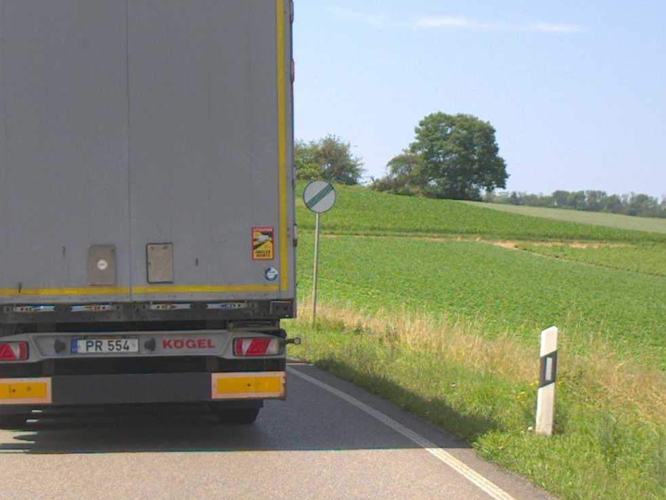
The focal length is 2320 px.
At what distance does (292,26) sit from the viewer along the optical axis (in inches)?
674

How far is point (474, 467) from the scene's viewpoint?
54.4 feet

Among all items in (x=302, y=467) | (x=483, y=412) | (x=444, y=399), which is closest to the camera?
(x=302, y=467)

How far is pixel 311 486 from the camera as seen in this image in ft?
50.1

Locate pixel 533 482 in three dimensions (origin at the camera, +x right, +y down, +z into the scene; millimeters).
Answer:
(1350, 1553, 15649)

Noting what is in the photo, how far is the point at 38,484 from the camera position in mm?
15421

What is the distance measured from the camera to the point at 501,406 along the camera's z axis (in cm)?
2159

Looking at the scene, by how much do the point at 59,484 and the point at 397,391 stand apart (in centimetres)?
992

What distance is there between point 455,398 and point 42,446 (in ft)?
17.2

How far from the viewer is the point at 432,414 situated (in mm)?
21769

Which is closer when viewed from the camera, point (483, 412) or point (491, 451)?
point (491, 451)

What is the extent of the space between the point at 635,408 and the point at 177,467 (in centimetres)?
522

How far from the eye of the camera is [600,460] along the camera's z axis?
54.5 feet

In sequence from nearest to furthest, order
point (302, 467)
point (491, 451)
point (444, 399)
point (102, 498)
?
point (102, 498) < point (302, 467) < point (491, 451) < point (444, 399)

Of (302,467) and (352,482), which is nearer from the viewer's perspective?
(352,482)

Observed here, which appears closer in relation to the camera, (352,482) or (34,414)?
(352,482)

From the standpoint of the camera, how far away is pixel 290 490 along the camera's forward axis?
49.4ft

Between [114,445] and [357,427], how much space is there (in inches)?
99.0

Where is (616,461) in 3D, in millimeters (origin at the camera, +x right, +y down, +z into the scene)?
(2033, 1501, 16677)

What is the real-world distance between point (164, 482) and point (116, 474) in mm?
688

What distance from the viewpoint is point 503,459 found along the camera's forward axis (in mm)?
17014

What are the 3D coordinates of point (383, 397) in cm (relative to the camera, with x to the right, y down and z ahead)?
(53, 153, 2424)

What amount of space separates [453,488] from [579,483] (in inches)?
32.5
